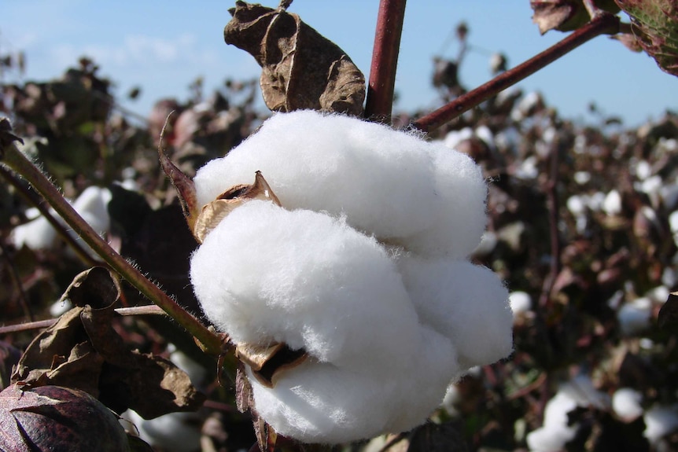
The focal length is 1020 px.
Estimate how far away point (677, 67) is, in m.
0.290
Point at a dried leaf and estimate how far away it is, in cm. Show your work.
Position in the image: (105, 366)
Edges: (34, 339), (200, 402)
Apparent span = √((200 − 34)² + (402 − 339)²) = 178 px
Real span ≈ 4.8 cm
Distance = focal length × real span ÷ apparent span = 1020 × 4.8 ÷ 178 = 27.5 cm
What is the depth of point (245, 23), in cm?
28.6
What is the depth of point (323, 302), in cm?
22.8
